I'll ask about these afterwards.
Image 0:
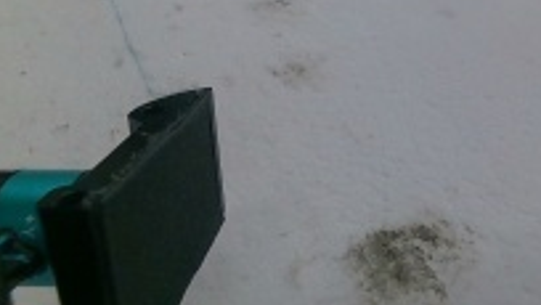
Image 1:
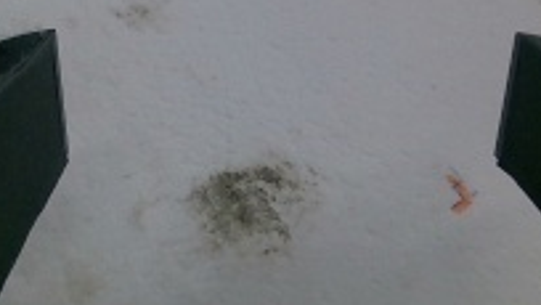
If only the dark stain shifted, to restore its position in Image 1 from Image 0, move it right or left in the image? left
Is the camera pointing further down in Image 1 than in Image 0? yes
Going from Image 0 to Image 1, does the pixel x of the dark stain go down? yes
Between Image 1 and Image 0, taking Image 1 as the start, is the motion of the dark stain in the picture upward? no
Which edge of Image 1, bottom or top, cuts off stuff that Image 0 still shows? top
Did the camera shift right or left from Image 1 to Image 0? left
